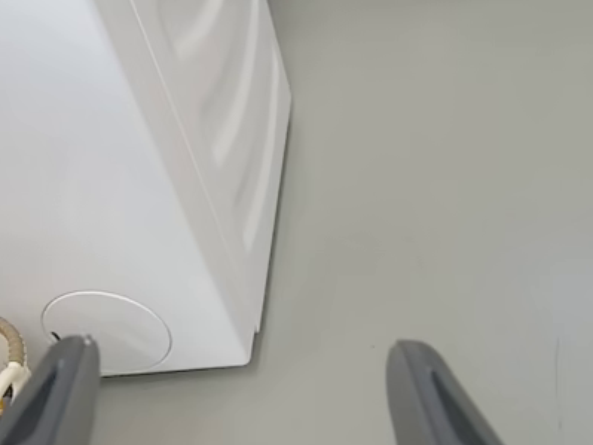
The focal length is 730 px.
camera range to the spot at pixel x=92, y=273: 52.6 centimeters
the spot at pixel x=219, y=378 z distance from camera: 61.4 centimeters
camera-to-spot at pixel x=465, y=37 distance: 92.0 centimeters
